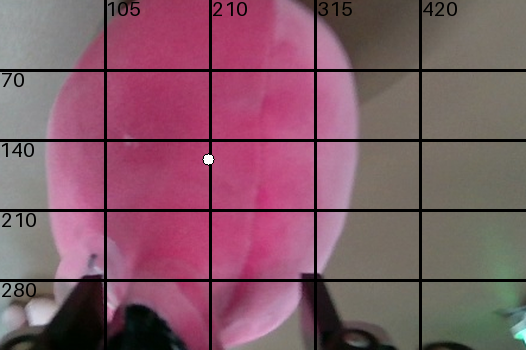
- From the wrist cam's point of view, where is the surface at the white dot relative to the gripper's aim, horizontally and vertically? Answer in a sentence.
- You point straight at the surface at the white dot after moving 0.3 cm right and 4.9 cm up.
